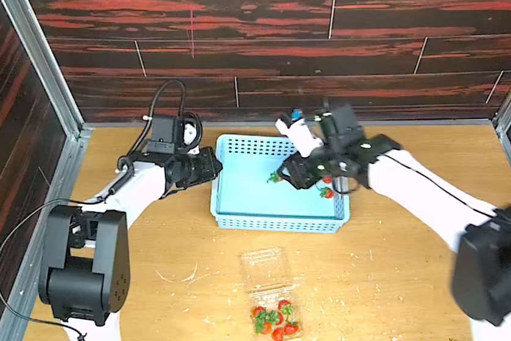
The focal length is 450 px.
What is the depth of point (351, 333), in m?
0.87
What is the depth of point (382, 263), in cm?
98.1
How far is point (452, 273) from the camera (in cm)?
57.0
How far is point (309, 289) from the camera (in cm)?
93.0
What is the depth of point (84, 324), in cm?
55.5
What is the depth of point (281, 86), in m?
1.15
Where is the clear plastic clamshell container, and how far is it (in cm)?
(278, 317), 87.6 cm
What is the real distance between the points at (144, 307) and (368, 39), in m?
0.77
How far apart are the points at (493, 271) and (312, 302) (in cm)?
44.3
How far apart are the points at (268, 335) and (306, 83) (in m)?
0.62
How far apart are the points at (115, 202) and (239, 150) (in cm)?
51.0
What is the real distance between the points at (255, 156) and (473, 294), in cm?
64.3
